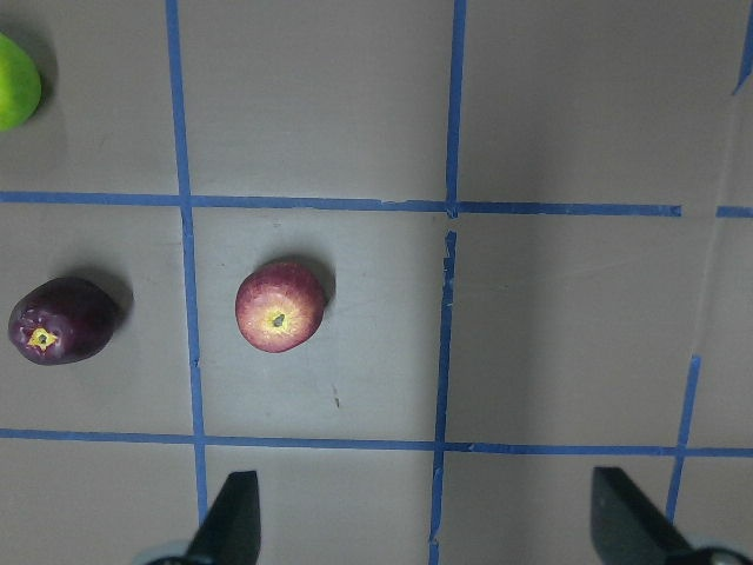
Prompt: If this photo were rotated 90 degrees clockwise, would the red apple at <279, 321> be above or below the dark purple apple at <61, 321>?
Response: below

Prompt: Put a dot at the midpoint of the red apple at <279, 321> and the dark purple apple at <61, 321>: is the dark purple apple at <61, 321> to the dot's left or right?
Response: left

